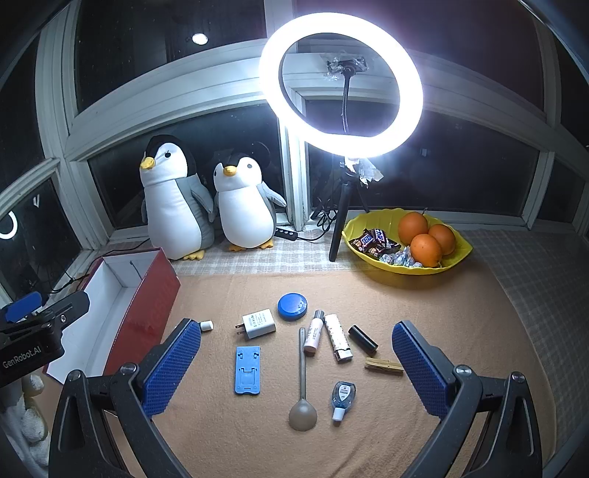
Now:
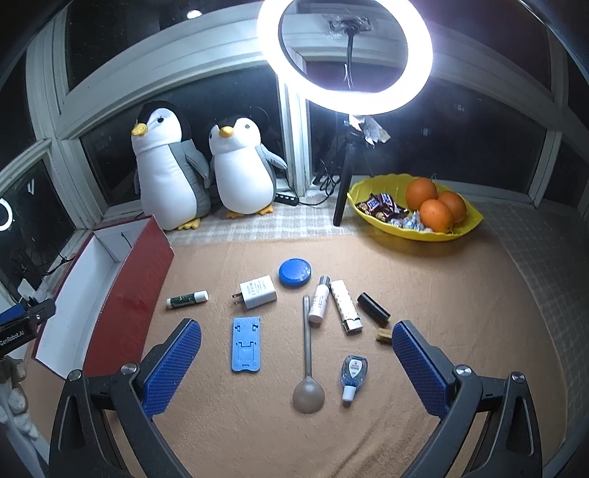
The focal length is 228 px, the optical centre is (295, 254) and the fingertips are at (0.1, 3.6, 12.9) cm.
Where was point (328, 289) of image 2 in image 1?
[322, 322]
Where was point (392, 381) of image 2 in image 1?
[378, 403]
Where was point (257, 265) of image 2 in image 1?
[258, 298]
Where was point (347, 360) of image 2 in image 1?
[337, 386]
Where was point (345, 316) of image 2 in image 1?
[337, 346]
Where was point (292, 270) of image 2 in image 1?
[290, 304]
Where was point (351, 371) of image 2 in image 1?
[340, 395]
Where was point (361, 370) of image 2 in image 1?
[349, 394]
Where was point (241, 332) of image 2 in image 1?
[243, 359]
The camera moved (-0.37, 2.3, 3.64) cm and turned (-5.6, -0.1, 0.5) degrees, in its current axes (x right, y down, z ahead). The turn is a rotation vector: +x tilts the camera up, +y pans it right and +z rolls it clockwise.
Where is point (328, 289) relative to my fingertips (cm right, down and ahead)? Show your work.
In image 1: (322, 322)
Lens distortion: small
Without the rotation = (322, 322) rotated by (5.6, 0.1, -0.5) degrees = (322, 298)
Disparity in y = 298 - 289 = 9 px, too small to triangulate
Depth ≈ 32.8 cm
Right of the camera = (x - centre x) · depth / focal length = (328 - 295) · 32.8 / 228 = 4.7 cm
Down from the camera = (y - centre y) · depth / focal length = (289 - 254) · 32.8 / 228 = 5.0 cm
From the fingertips = (right, down, depth) - fingertips = (4.7, 5.0, 32.8) - (0.1, 3.6, 12.9) = (4.6, 1.4, 19.9) cm
If I closed now, would that point be between the fingertips? no
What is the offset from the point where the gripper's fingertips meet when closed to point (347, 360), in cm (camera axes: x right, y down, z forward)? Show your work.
In image 1: (337, 386)
Lens distortion: too large to triangulate
Depth ≈ 24.6 cm
Right of the camera ≈ 6.2 cm
Down from the camera ≈ 12.7 cm
From the fingertips = (right, down, depth) - fingertips = (6.2, 12.7, 24.6) - (0.1, 3.6, 12.9) = (6.1, 9.1, 11.7) cm
If I closed now, would that point be between the fingertips? no
